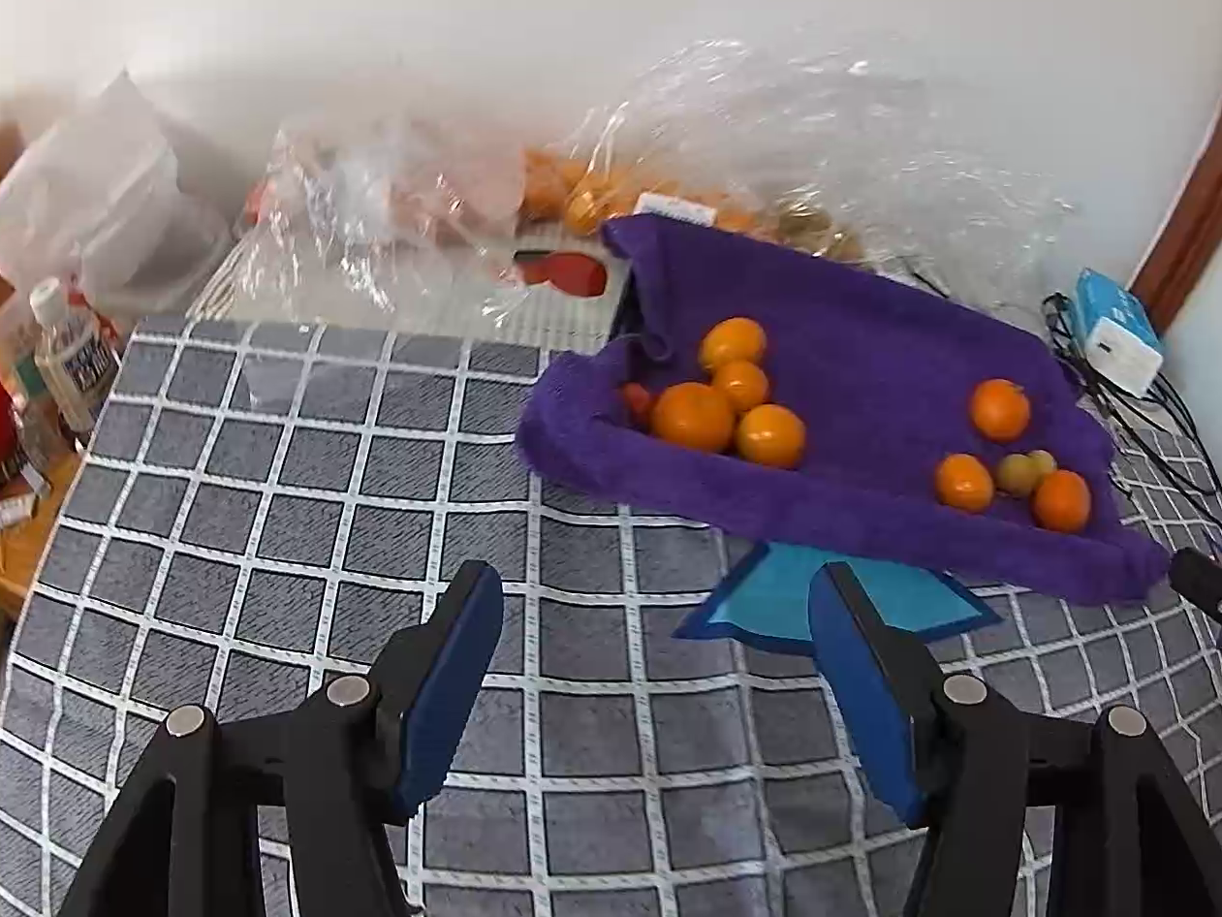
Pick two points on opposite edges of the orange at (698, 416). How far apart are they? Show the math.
Real span ≈ 4.0 cm
Edges: (654, 404), (735, 427)
Span in the image = √((735 - 654)² + (427 - 404)²) = 84 px
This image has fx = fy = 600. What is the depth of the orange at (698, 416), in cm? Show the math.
Depth = focal length × real span / span in the image = 600 × 4.0 / 84 = 28.6 cm
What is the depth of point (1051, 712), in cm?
22.8
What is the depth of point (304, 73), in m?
0.384
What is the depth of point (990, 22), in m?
0.381
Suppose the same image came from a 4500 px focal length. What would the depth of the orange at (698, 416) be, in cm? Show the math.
Depth = focal length × real span / span in the image = 4500 × 4.0 / 84 = 214.3 cm
